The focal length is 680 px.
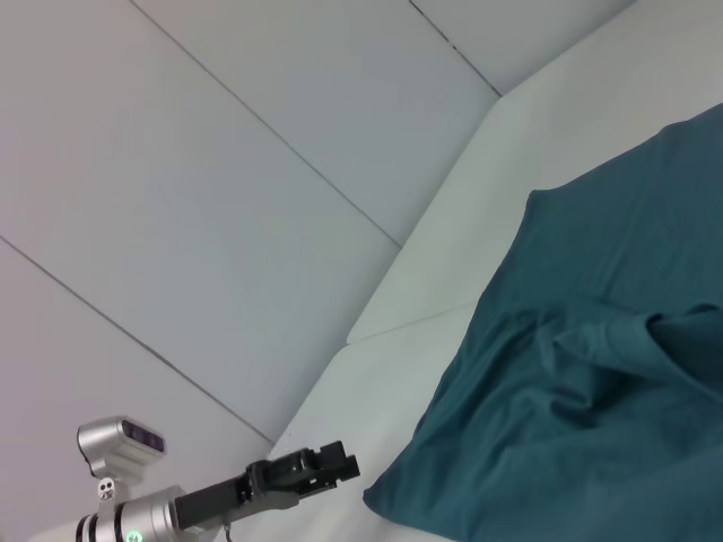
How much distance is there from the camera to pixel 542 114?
1008 mm

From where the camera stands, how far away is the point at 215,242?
1005mm

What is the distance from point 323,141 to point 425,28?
30.0 centimetres

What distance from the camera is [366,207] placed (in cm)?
113.0

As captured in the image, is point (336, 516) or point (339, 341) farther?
point (339, 341)

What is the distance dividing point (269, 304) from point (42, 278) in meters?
0.31

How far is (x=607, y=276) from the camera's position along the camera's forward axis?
57.0 cm

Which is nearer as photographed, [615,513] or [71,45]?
[615,513]

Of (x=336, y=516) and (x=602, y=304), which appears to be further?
(x=336, y=516)

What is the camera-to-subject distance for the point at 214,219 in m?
1.01

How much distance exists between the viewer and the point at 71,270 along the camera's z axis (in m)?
0.92

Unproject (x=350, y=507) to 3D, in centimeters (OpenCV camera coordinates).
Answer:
(-1.6, 22.1, 65.1)

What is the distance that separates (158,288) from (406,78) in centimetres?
56.3

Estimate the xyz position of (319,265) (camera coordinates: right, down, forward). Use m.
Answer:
(-0.077, -0.013, 1.074)

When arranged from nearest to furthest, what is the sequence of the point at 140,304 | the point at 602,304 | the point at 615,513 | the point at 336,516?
the point at 615,513
the point at 602,304
the point at 336,516
the point at 140,304

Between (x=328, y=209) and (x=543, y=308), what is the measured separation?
0.55 meters

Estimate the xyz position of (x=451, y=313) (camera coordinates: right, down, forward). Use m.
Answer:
(0.095, 0.045, 0.778)

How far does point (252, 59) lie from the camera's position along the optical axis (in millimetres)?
1077

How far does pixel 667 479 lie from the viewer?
37.6cm

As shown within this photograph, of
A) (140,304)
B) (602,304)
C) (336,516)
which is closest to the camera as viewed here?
(602,304)

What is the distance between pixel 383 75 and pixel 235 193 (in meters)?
0.35

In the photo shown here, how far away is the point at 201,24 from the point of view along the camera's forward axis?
104.7 cm

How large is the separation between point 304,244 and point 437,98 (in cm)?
38.0
